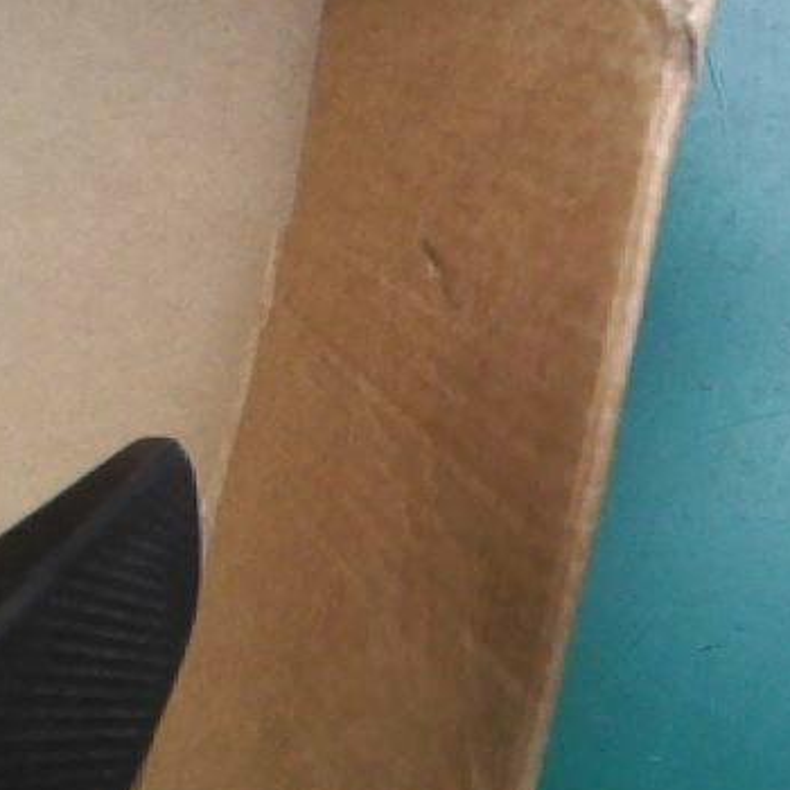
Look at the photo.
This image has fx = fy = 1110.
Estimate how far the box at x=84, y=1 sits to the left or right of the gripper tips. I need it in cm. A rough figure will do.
Left 9 centimetres
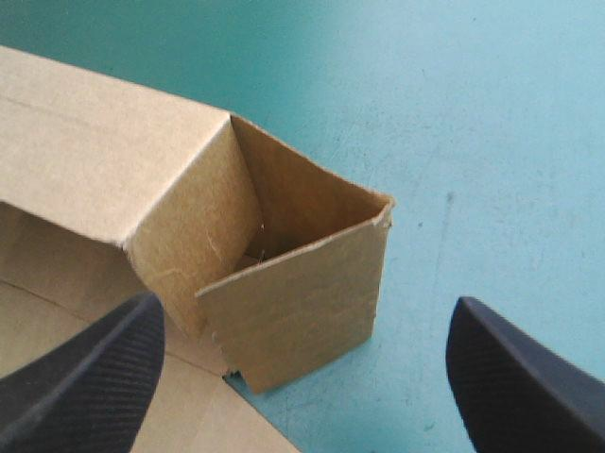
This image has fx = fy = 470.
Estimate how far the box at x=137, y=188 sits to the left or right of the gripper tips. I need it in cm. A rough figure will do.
Left 9 centimetres
